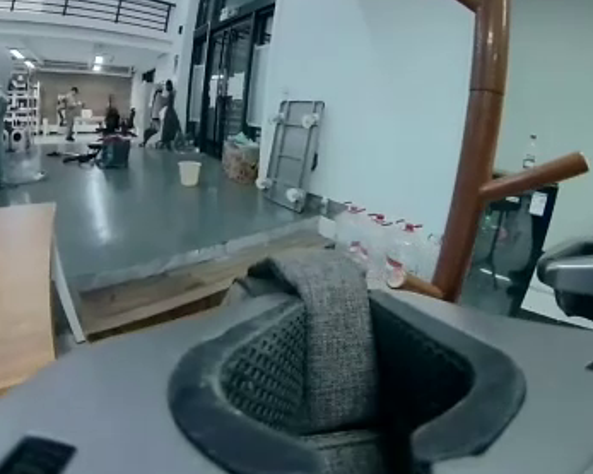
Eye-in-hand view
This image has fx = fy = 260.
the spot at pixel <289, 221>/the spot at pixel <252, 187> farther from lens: the spot at pixel <252, 187>
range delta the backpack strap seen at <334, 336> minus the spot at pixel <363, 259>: -2.05 meters
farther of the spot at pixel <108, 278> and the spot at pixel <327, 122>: the spot at pixel <327, 122>
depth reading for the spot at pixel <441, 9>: 1.22 meters
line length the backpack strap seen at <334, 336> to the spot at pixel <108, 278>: 1.81 meters
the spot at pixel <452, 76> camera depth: 1.37 meters
